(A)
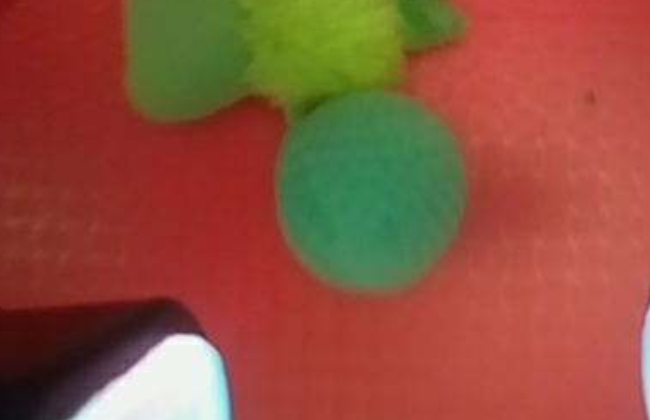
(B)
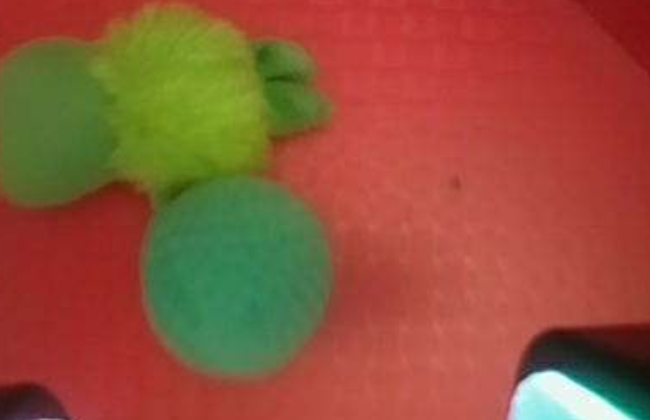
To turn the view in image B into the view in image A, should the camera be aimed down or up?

Down.

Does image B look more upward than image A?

Yes.

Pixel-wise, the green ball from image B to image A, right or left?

Right.

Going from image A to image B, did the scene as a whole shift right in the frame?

No.

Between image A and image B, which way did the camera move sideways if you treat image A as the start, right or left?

Right.

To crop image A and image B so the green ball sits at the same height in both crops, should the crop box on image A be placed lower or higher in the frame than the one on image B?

Higher.

